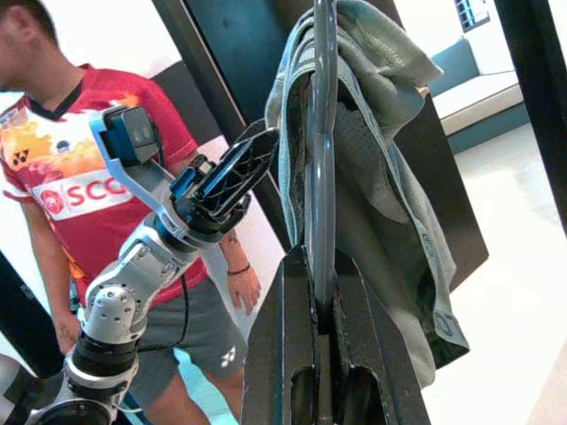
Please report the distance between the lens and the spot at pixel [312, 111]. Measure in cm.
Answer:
Around 8.5 centimeters.
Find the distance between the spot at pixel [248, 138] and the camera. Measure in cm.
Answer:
25.8 centimeters.
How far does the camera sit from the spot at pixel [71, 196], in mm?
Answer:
841 millimeters or so.
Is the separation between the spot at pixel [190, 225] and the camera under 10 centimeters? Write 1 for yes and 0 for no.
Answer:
0
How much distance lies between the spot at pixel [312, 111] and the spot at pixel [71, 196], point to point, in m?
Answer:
Around 0.910 meters.
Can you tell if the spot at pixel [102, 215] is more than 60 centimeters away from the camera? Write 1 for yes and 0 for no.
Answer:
1
